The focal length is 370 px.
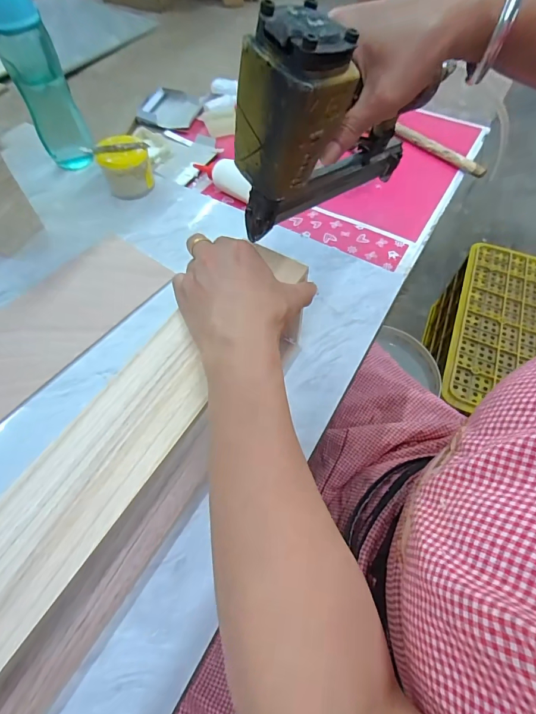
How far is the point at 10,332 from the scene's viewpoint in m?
0.46

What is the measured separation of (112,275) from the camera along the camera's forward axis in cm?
51.4

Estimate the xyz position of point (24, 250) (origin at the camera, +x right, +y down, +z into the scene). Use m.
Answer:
(-0.365, -0.159, 0.544)

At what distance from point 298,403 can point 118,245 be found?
36.7cm

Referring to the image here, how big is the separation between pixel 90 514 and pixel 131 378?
0.10 meters

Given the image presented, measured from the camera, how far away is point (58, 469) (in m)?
0.25

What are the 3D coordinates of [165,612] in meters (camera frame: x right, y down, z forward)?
(-0.091, 0.224, 0.326)

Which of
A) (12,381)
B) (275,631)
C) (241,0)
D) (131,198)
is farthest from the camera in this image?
(241,0)

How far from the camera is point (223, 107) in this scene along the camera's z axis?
2.466 feet

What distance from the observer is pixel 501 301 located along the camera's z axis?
1.01 meters

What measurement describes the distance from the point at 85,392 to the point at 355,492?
0.34m

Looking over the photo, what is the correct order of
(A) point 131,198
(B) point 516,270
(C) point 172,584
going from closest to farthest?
1. (C) point 172,584
2. (A) point 131,198
3. (B) point 516,270

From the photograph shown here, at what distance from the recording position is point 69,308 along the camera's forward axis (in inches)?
18.94

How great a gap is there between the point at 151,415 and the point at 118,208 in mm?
467

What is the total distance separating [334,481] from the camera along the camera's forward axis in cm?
48.4

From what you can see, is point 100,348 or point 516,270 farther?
point 516,270

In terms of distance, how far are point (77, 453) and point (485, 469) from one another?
0.25 meters

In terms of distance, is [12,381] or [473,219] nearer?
[12,381]

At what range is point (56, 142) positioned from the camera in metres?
0.62

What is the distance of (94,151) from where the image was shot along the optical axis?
0.56 m

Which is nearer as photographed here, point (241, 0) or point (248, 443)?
point (248, 443)

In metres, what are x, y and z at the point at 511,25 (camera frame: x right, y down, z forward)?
(0.161, -0.220, 0.239)

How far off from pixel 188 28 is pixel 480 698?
146.6 cm
